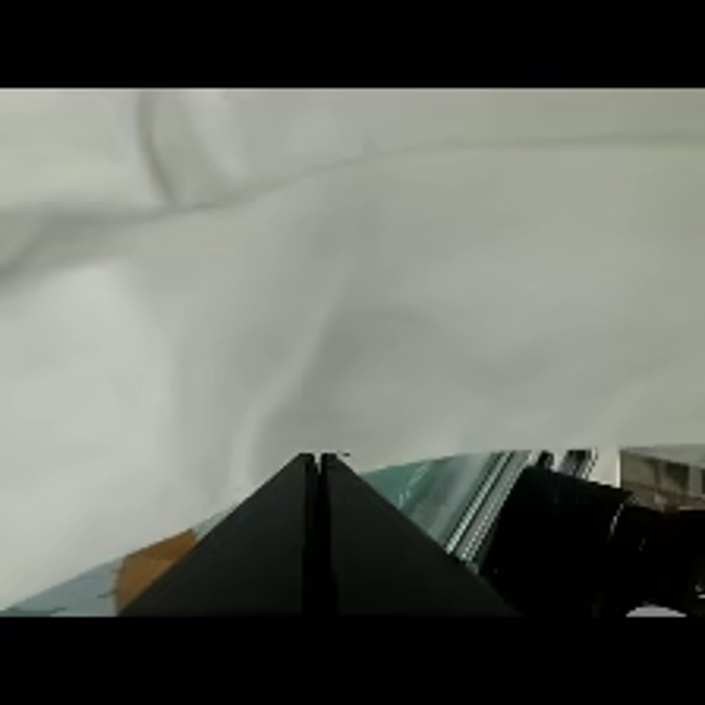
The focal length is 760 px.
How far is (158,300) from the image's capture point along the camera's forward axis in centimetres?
24.7

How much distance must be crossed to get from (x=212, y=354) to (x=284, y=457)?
0.065m

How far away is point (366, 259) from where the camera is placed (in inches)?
13.17

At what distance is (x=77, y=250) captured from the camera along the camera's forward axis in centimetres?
22.1

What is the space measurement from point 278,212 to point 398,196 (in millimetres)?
79

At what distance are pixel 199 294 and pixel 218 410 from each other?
4.5 centimetres

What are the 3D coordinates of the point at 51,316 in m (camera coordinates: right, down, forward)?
(-0.080, -0.014, 0.220)

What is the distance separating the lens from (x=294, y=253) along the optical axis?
0.969ft

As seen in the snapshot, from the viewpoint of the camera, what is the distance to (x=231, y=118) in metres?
0.258

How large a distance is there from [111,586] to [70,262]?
0.110m

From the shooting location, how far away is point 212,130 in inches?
9.94

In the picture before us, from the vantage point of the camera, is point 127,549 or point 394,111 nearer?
point 127,549

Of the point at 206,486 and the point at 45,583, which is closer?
the point at 45,583

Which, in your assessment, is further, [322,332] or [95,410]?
[322,332]

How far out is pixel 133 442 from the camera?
0.830 feet

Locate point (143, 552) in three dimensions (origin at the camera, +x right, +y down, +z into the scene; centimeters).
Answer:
(-6.4, 6.5, 26.1)

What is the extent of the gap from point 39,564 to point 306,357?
0.131m

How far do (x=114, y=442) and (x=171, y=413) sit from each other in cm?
2.2

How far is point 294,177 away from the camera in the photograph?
0.944 ft

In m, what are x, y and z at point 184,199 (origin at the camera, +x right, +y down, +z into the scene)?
(-0.047, -0.054, 0.248)

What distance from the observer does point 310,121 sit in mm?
289
